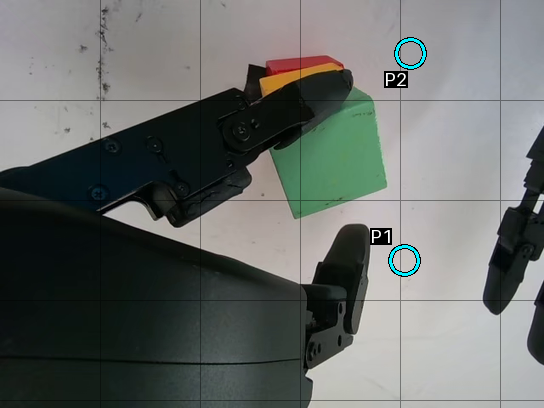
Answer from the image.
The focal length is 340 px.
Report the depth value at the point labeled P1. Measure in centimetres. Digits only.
38.4
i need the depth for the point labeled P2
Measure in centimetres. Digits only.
26.7
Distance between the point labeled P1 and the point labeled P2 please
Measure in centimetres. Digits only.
22.3
